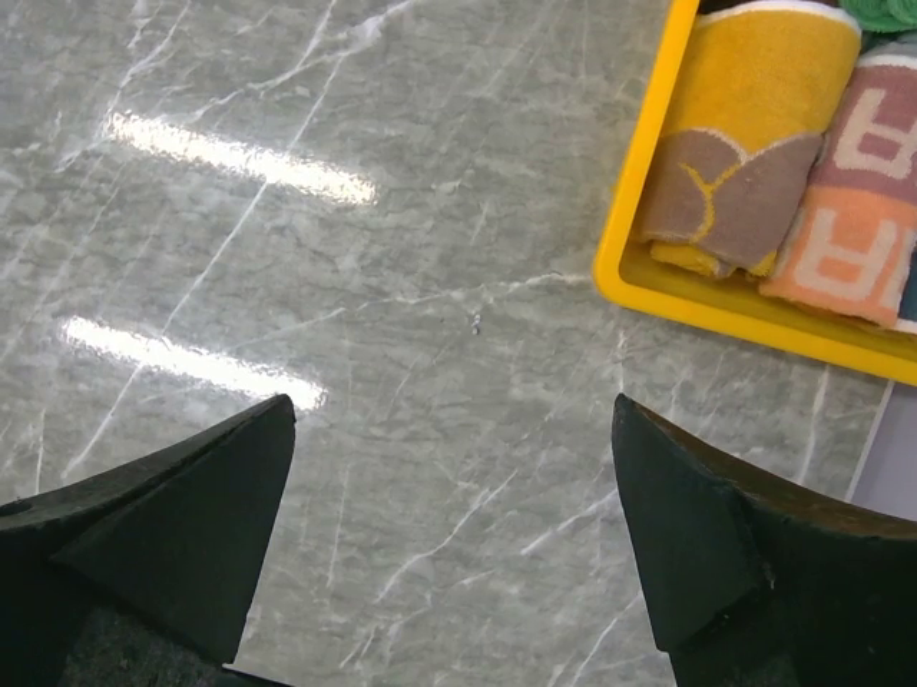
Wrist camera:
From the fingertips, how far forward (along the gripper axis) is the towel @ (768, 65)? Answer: approx. 7.5 inches
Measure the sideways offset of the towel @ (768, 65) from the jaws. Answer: right by 5.8 inches
